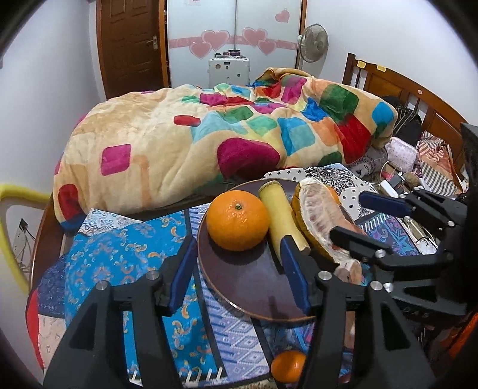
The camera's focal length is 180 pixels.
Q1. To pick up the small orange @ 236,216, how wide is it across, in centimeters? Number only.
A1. 6.4

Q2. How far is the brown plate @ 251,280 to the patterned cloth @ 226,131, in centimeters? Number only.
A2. 32.5

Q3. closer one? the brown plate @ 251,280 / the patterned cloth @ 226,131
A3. brown plate

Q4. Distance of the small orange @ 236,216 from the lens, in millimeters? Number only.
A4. 175

